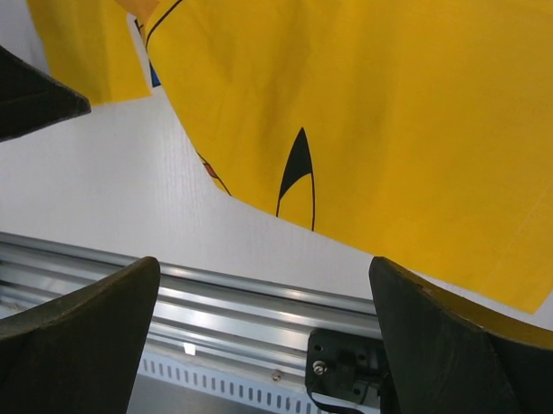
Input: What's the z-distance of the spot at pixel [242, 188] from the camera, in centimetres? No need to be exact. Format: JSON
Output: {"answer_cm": 31}
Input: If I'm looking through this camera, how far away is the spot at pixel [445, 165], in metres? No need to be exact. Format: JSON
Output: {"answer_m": 0.26}
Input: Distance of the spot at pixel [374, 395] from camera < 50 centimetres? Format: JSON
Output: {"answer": true}
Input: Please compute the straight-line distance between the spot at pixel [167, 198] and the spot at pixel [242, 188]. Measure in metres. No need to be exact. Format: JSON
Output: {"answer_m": 0.08}
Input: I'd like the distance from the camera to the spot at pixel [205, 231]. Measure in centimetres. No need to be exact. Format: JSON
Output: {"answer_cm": 34}
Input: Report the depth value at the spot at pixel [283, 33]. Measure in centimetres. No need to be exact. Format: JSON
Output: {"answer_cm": 26}
